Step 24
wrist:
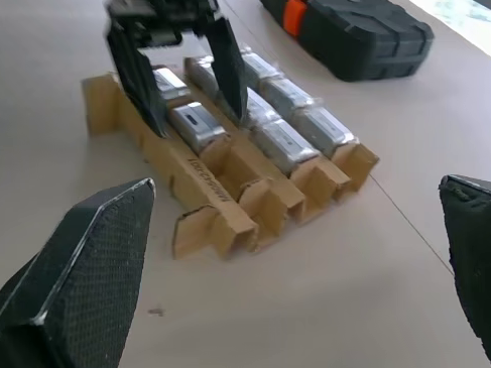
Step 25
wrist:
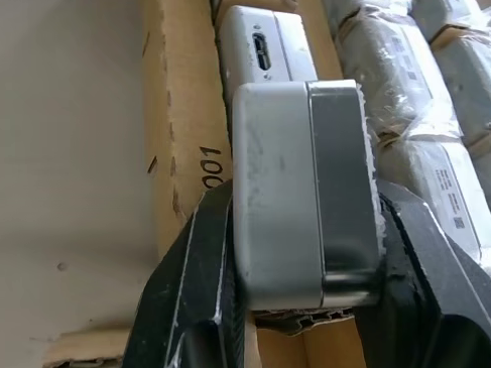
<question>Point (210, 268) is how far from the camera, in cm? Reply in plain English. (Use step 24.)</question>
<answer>That's 26.4 cm.</answer>
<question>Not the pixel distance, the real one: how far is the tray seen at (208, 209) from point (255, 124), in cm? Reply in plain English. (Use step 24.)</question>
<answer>That's roughly 8.7 cm.</answer>
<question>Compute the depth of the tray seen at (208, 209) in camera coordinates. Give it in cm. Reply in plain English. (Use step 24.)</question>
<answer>I'd estimate 24.2 cm.</answer>
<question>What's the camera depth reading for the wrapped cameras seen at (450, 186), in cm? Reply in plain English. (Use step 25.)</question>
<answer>The depth is 10.6 cm.</answer>
